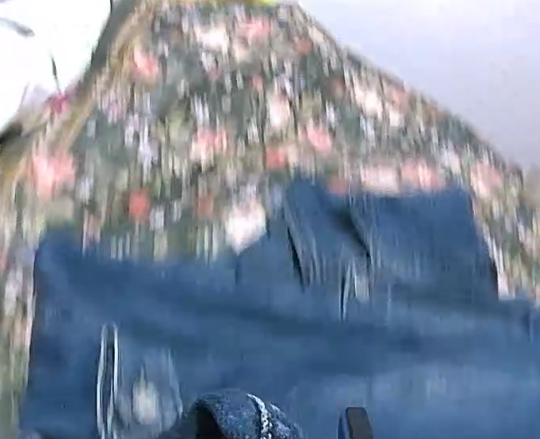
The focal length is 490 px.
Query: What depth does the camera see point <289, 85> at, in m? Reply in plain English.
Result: Point <289, 85> has a depth from the camera of 0.674 m.
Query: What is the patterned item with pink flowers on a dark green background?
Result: A floral cloth or bedspread
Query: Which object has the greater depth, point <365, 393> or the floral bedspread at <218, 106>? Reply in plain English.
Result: Of the two, point <365, 393> and the floral bedspread at <218, 106>, the farther is the floral bedspread at <218, 106>.
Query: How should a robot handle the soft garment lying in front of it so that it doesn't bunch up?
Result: Pinch an edge and lift slowly
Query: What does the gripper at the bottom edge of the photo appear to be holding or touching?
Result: It appears to be touching a fold of blue denim fabric.
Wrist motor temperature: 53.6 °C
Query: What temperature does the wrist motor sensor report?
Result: 53.6 °C
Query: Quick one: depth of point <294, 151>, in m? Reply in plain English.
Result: In this image, the depth of point <294, 151> is roughly 0.624 m.
